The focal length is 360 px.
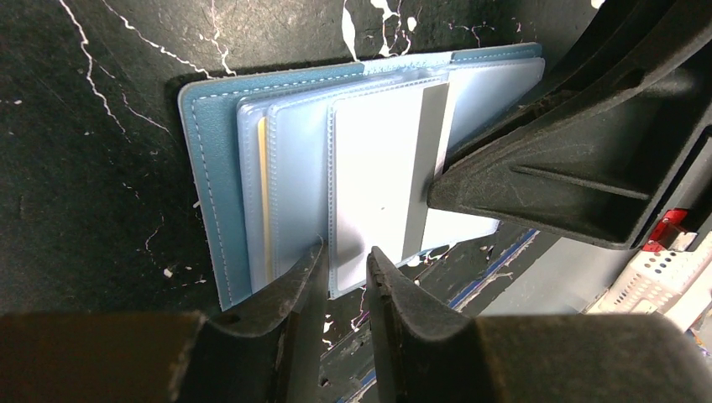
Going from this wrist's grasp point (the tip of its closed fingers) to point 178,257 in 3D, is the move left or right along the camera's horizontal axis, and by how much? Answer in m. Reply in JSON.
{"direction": "left", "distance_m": 0.055}

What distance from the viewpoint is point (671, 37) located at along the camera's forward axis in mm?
113

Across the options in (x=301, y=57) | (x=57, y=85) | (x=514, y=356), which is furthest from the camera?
(x=301, y=57)

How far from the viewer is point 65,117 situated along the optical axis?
84 millimetres

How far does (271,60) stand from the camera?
0.348 feet

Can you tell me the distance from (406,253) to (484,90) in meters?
0.082

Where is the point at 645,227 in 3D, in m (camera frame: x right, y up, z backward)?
(0.115, -0.009, -0.139)

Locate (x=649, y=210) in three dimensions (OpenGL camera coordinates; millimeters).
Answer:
(112, -2, -134)

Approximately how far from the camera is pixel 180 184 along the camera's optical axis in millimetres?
109

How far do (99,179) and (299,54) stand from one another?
66 mm

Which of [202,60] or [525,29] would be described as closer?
[202,60]

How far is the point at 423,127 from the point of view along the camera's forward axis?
0.141 metres

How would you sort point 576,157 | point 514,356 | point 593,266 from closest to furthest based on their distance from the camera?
1. point 514,356
2. point 576,157
3. point 593,266

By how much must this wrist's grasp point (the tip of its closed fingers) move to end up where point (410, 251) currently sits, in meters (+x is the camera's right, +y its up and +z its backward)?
(0.032, -0.005, -0.031)

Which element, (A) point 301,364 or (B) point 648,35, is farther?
(B) point 648,35

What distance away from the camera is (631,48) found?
0.437 ft

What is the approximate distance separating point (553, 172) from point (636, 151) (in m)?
0.031

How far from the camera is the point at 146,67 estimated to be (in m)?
0.089

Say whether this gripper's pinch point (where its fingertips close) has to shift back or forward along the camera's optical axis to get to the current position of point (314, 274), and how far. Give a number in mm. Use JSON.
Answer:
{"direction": "back", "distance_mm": 36}

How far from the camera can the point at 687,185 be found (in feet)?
0.423

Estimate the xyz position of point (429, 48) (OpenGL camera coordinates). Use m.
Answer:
(0.031, 0.060, -0.138)

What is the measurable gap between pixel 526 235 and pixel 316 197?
9.15 inches

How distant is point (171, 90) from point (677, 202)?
0.174 m

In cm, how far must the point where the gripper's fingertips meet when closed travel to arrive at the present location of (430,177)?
4.9

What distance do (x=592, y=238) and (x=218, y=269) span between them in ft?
0.480

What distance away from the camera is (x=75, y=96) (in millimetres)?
84
